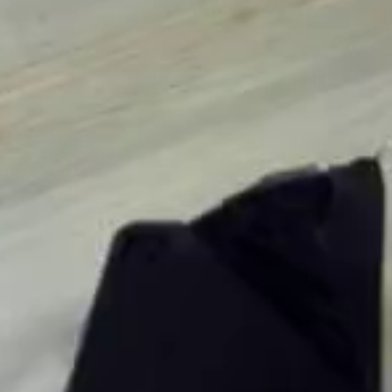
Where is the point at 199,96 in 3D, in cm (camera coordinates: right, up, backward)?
(0.3, 5.1, -50.2)

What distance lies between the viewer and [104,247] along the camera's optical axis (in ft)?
1.60

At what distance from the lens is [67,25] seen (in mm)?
512

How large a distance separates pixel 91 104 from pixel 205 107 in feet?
0.18

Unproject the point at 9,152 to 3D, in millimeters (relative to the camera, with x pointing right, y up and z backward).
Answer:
(-89, 22, -500)

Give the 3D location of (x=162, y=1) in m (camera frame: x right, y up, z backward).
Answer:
(-0.017, 0.102, -0.513)

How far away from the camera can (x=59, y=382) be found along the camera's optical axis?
477 mm

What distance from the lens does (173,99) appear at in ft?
1.65

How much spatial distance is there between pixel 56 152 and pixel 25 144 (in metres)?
0.02

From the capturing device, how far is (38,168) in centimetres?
49.8

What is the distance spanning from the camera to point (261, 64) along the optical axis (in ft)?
1.65

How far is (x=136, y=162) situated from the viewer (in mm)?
496

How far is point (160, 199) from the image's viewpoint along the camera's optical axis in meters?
0.49

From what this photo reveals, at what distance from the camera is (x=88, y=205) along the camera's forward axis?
0.49 m

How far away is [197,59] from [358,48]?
0.09 meters

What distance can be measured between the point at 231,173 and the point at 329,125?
56 millimetres
